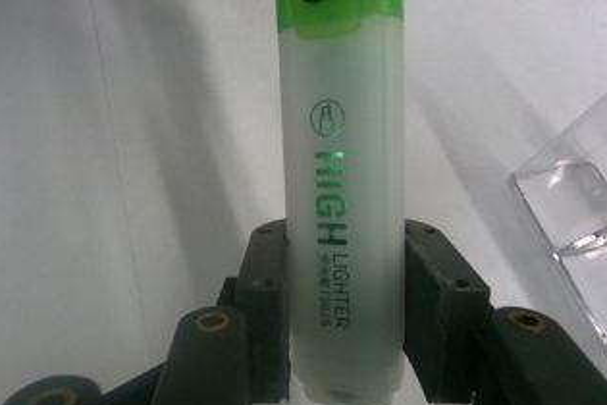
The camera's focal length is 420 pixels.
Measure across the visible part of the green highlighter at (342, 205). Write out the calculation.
Physical size ≈ 2.3 cm
Endpoints: (287, 207), (401, 204)
Size in pixels = sqrt((401 - 287)^2 + (207 - 204)^2) = 114 px
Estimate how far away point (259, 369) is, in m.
0.072
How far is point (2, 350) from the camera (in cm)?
11.9
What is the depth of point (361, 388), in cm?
8.7
